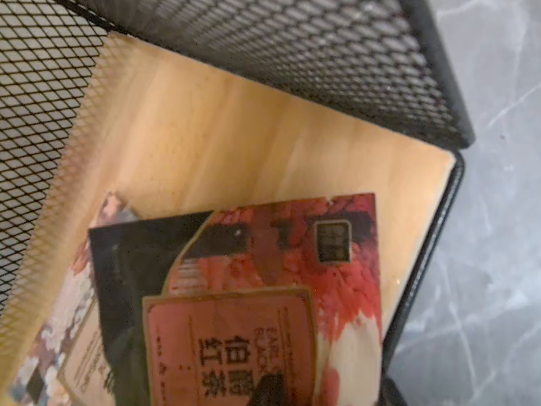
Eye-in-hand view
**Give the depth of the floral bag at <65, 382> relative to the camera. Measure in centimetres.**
around 13.6 centimetres

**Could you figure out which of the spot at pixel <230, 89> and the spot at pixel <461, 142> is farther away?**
the spot at pixel <230, 89>

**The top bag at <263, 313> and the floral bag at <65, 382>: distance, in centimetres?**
around 8.4 centimetres

